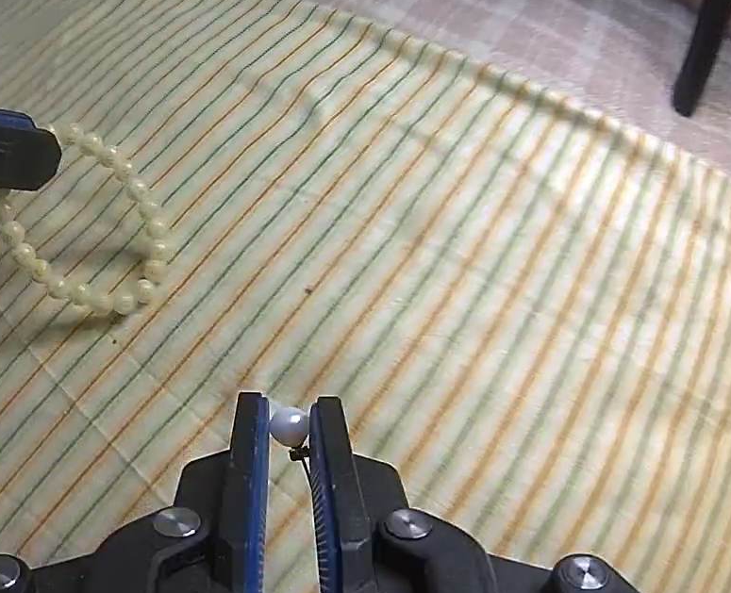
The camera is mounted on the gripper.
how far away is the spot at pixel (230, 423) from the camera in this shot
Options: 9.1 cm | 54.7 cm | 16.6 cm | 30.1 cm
16.6 cm
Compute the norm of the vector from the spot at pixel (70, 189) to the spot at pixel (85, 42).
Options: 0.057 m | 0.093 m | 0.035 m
0.093 m
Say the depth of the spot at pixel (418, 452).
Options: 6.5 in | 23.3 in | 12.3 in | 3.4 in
6.5 in
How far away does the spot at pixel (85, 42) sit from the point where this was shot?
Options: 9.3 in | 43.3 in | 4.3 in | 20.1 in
9.3 in
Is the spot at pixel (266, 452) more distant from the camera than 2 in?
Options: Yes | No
Yes
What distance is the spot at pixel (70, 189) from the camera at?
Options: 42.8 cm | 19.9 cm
19.9 cm
